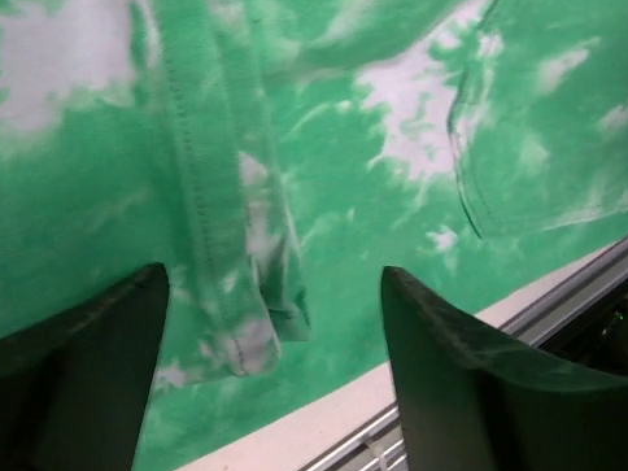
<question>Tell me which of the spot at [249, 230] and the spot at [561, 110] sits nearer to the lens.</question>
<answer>the spot at [249, 230]</answer>
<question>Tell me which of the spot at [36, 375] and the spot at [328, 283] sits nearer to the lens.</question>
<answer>the spot at [36, 375]</answer>
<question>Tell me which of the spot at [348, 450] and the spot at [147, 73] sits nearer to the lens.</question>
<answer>the spot at [147, 73]</answer>
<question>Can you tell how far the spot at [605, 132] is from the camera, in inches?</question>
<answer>10.9 inches</answer>
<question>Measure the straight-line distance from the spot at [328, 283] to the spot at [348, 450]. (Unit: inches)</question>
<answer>5.6 inches</answer>
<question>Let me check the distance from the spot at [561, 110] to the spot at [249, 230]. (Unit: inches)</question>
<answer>7.0 inches</answer>
